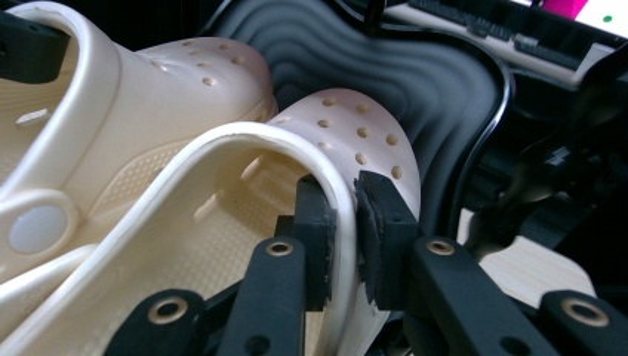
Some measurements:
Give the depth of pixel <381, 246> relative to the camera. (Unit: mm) About 77 millimetres.
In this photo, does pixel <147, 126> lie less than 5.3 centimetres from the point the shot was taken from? No.
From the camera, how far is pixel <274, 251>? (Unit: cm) About 7.1 centimetres.
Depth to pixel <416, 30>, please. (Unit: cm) About 29.1 centimetres.
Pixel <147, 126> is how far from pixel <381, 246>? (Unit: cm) About 10.0 centimetres.
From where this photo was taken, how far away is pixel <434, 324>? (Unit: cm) About 6.5 centimetres.
